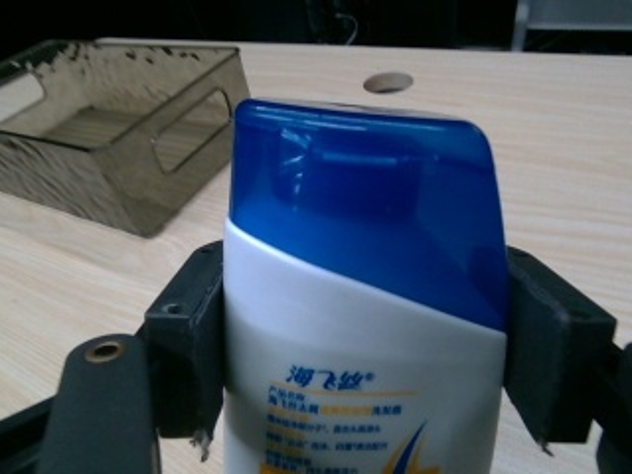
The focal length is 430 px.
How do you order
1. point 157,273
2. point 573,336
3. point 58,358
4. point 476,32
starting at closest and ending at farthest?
point 573,336, point 58,358, point 157,273, point 476,32

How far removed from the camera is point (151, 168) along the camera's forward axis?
0.29m

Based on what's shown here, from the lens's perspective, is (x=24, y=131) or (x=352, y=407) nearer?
(x=352, y=407)

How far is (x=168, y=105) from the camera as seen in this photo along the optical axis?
29.1 centimetres

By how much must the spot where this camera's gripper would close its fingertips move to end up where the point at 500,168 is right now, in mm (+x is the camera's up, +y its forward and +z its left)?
(55, 190, -121)

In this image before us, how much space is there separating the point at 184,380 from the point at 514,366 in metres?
0.06

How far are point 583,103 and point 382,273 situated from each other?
0.36 m

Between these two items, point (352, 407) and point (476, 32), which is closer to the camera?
point (352, 407)

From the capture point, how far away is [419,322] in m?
0.07

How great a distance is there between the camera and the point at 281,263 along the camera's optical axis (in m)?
0.07

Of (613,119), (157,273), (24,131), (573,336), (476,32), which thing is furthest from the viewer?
(476,32)

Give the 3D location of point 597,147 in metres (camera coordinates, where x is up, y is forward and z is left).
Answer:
(0.063, 0.300, -0.198)

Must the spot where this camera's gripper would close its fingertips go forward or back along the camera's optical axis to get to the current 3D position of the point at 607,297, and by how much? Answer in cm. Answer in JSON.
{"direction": "forward", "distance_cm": 10.3}

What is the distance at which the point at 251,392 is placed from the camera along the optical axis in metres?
0.08

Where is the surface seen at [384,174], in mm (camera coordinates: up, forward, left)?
(10, 67, -11)

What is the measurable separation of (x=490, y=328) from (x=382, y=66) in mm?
431

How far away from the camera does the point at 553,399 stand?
71 mm

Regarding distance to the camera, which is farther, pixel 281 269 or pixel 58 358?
pixel 58 358

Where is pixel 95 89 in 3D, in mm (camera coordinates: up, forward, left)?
(166, 480, 247)

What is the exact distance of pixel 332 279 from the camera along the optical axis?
2.68 inches

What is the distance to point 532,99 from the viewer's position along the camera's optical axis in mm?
359

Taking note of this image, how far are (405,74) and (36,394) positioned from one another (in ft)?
1.33

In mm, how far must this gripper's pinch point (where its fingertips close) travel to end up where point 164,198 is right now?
232

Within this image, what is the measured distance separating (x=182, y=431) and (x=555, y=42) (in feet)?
6.66

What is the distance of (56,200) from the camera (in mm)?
341

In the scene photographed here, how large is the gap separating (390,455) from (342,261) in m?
0.04

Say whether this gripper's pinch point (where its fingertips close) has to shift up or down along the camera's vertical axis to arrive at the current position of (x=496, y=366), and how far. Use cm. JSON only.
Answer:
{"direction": "down", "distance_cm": 1.8}
